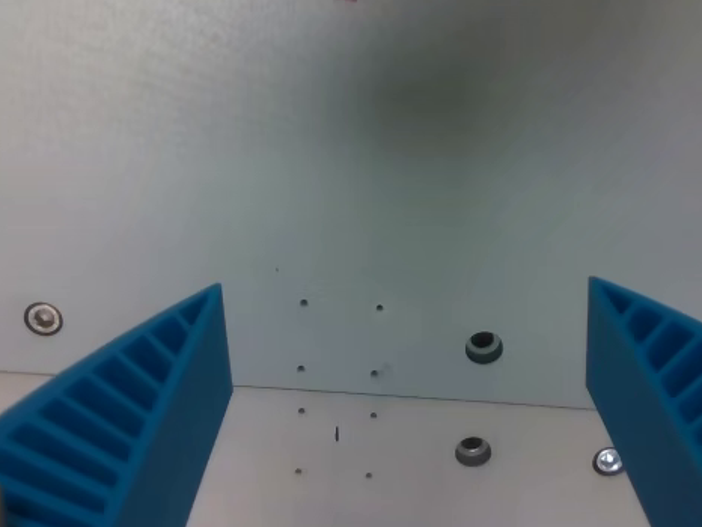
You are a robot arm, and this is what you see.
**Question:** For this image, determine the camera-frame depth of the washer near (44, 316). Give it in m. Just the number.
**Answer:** 0.347

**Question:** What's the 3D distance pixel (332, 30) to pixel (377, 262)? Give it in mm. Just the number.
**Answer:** 86

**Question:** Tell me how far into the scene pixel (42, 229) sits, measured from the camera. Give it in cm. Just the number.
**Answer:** 33.2

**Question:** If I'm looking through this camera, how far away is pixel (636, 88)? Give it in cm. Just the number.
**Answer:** 30.2

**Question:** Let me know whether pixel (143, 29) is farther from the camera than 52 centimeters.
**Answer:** No.

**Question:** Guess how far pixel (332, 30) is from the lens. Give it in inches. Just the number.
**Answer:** 11.7

